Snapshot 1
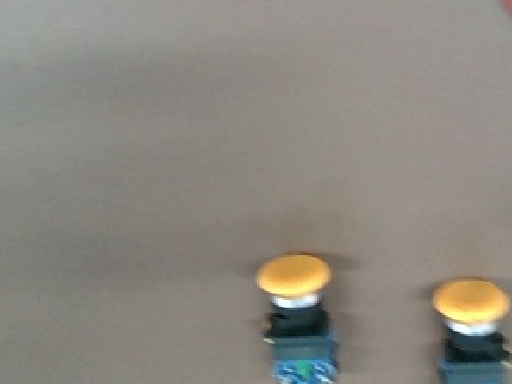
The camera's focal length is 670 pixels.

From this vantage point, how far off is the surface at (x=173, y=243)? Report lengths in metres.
approx. 0.402 meters
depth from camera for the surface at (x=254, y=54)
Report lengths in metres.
approx. 0.358 meters
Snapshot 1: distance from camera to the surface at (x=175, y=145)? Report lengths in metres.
approx. 0.382 meters
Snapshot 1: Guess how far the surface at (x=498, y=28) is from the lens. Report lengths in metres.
approx. 0.333 meters
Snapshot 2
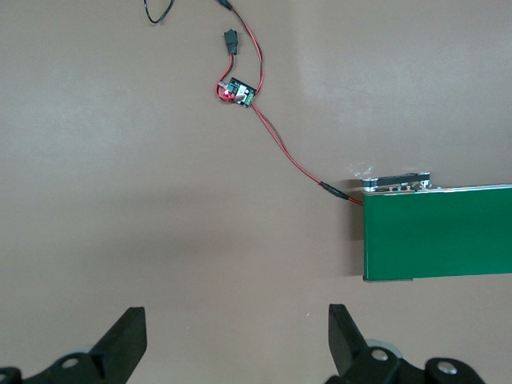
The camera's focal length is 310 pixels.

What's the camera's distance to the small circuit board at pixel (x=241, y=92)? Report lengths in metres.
approx. 0.539 meters
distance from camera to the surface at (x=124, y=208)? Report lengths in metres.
approx. 0.598 meters
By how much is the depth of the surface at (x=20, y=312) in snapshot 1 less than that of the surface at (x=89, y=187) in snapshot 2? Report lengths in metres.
0.161 meters
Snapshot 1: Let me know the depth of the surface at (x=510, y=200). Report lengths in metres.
approx. 0.361 meters
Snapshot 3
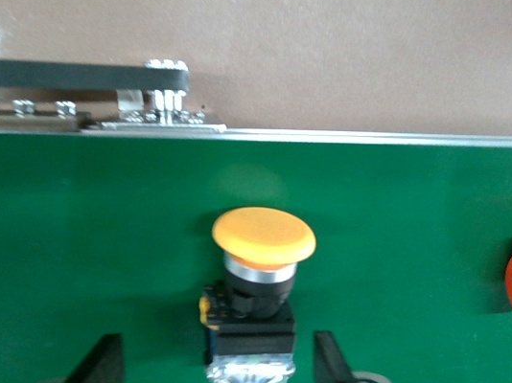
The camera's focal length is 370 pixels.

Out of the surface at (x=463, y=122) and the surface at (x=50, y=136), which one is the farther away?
the surface at (x=463, y=122)
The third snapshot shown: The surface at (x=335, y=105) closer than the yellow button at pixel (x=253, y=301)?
no
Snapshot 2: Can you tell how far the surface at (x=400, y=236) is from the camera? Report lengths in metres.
approx. 0.513 meters
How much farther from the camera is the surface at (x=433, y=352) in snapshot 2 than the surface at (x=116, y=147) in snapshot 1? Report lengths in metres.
0.237 meters
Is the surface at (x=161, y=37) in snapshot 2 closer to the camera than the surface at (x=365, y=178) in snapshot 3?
no
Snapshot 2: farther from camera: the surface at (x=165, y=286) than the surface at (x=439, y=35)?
yes
